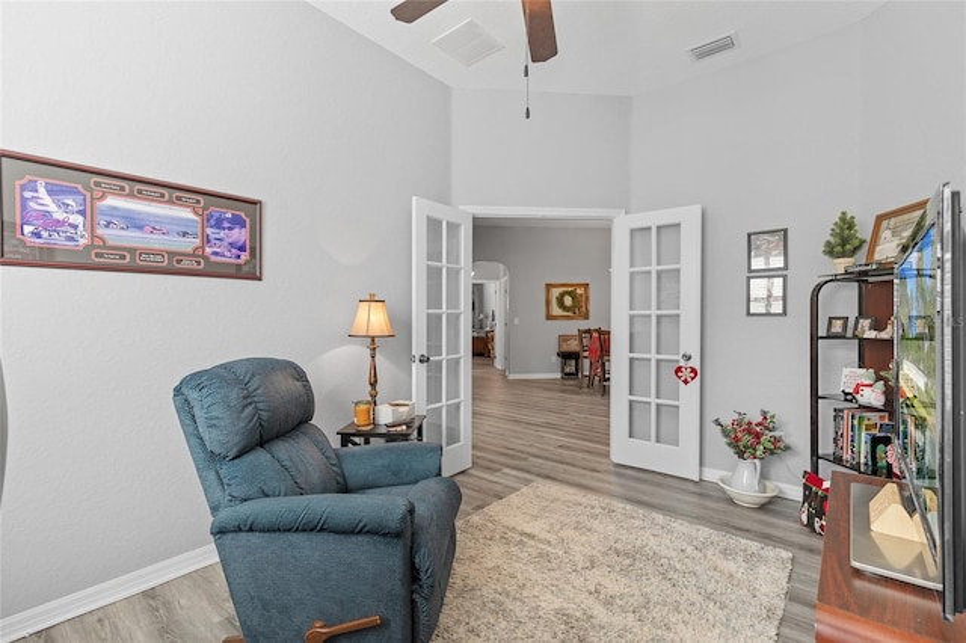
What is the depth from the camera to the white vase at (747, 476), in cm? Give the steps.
Edge pixels: (746, 459), (746, 492)
True size across the line of sight: about 20.4 cm
Size in pixels = 492 - 459 = 33 px
Focal length: about 480 px
Depth = focal length * true size / size in pixels = 480 * 20.4 / 33 = 296.7 cm
